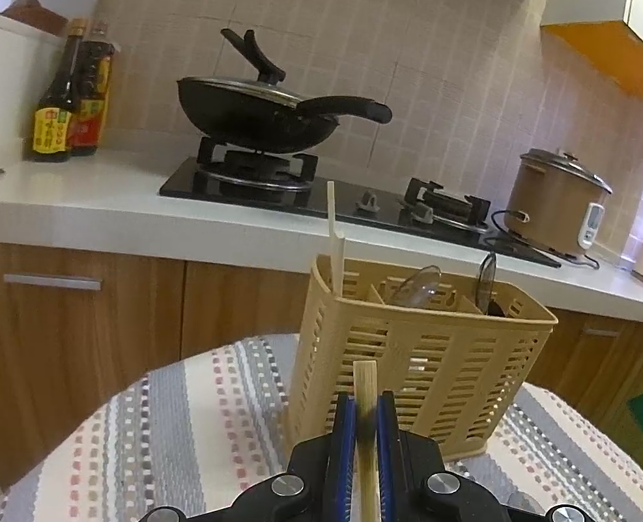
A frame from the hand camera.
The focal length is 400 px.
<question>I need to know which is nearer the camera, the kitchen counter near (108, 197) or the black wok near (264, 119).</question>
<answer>Pretty sure it's the kitchen counter.</answer>
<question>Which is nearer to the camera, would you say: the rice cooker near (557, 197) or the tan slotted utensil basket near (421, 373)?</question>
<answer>The tan slotted utensil basket is in front.</answer>
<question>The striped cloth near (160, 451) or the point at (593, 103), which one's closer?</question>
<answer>The striped cloth near (160, 451), it seems.</answer>
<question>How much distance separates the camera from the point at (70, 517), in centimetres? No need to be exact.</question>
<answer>18 cm.</answer>
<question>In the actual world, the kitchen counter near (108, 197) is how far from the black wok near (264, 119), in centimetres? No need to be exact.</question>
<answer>27 cm</answer>
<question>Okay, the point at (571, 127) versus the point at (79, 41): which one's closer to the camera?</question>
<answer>It's the point at (79, 41).</answer>
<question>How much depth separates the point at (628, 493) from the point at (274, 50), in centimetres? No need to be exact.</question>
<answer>64 cm.</answer>
